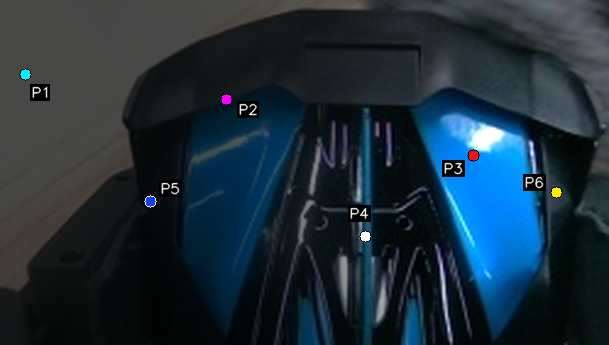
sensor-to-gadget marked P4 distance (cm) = 8
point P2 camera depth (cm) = 7
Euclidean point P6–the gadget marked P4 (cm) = 3
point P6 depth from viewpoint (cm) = 8
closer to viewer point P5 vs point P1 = point P5
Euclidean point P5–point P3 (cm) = 5
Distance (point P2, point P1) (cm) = 19
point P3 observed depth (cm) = 8
